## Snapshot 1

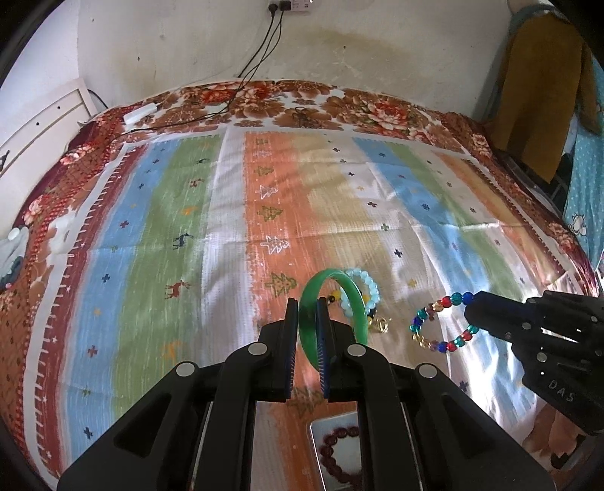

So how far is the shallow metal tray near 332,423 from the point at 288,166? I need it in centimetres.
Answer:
47.4
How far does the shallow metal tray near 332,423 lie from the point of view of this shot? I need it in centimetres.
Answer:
19.1
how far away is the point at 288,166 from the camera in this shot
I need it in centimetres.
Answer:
48.7
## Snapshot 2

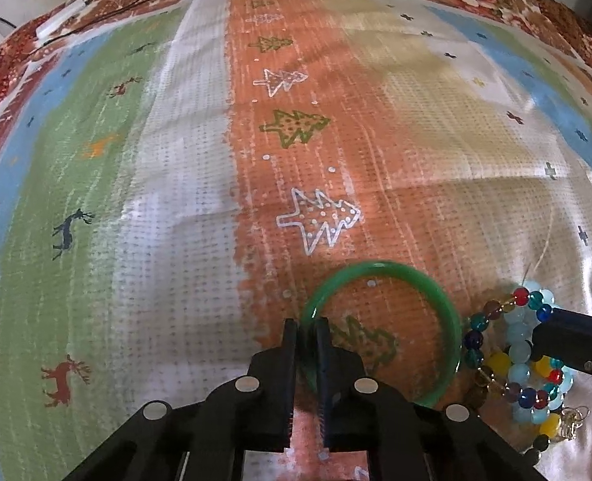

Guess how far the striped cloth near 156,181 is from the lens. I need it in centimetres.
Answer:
15.6
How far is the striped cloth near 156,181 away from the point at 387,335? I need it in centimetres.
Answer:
14.7
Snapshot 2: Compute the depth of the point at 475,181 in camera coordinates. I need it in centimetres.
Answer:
15.7
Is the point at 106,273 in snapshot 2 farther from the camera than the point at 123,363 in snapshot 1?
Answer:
No
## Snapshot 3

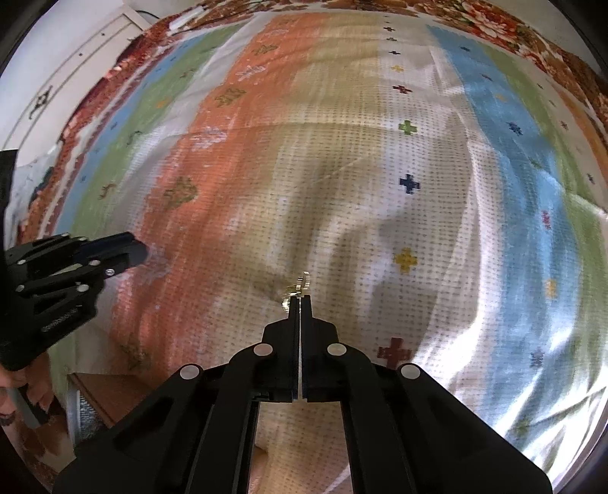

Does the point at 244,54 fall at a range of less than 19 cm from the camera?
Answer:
No
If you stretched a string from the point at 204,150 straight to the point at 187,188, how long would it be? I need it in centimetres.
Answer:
4.4
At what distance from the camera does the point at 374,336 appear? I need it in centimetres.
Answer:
12.6
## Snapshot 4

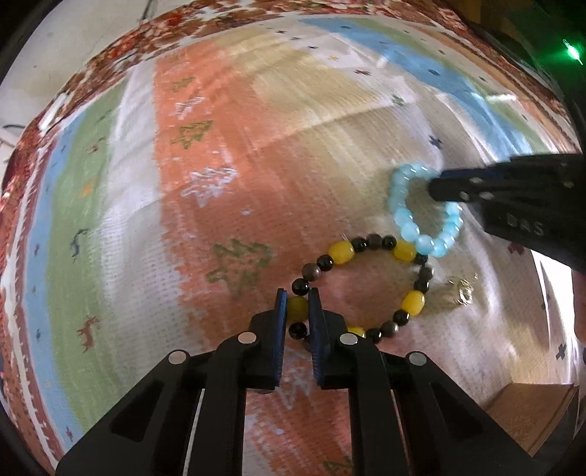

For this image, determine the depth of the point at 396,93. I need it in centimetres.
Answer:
18.0
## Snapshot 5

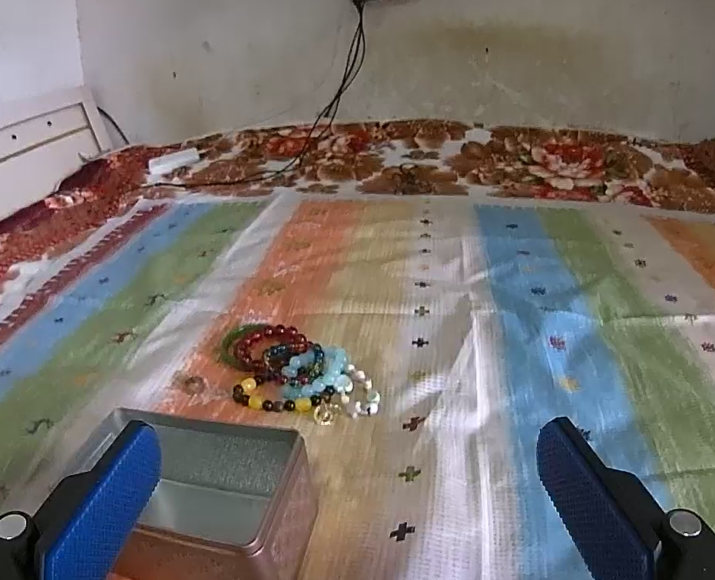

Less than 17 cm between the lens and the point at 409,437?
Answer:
No
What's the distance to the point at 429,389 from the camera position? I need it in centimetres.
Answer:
40.3
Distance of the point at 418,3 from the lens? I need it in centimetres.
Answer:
101.4
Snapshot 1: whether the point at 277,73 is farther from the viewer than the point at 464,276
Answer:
Yes
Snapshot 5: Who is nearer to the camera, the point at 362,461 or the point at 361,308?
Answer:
point at 362,461
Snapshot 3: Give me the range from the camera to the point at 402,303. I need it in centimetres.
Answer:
12.8
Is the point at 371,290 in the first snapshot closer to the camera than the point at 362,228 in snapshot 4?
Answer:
No
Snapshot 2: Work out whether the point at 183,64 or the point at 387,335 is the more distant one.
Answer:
point at 183,64
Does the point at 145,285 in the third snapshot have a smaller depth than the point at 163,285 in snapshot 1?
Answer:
Yes
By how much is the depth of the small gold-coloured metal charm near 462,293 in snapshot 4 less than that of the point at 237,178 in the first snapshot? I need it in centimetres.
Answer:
32.5
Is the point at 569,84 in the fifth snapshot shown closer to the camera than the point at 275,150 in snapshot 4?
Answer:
No
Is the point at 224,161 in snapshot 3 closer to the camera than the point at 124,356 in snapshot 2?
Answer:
No
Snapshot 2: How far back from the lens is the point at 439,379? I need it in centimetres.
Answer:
10.9
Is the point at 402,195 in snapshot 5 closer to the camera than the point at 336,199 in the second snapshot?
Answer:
No
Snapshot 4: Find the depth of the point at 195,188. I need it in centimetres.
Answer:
15.1
